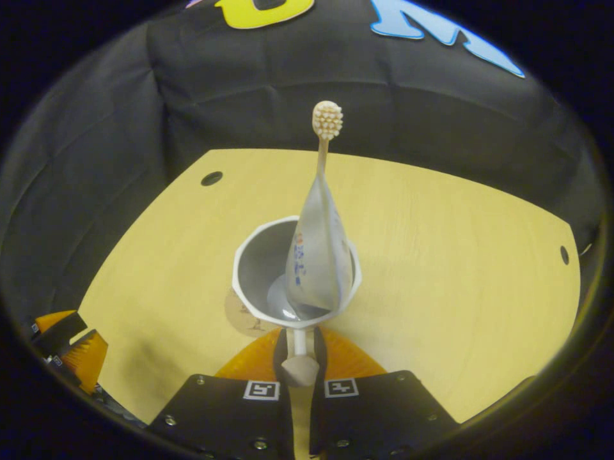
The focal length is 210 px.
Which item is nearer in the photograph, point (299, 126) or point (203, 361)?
point (203, 361)

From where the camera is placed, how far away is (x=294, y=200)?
34.2 cm

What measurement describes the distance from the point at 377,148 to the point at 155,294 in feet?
1.867

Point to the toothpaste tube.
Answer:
[318, 255]

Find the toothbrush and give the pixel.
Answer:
(326, 127)

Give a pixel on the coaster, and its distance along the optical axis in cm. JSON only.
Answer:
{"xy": [238, 314], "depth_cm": 21.5}

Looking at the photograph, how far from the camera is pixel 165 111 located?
507mm

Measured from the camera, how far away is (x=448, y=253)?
242mm

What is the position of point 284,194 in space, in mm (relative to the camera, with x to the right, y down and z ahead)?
(-40, -71, 356)

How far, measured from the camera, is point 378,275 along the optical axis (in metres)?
0.236

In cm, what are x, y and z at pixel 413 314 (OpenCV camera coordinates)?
(12.4, 11.0, 19.5)

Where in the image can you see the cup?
[259,280]

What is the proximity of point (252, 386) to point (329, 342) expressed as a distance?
64mm

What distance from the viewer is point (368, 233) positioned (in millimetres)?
281

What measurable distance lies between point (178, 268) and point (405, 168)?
0.477 metres

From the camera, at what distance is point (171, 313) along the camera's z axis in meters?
0.218

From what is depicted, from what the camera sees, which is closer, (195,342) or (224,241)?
(195,342)

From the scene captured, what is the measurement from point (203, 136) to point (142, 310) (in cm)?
63.7

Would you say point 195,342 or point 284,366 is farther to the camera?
point 195,342

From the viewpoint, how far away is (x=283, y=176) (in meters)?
0.396

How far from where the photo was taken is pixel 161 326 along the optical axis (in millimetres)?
204
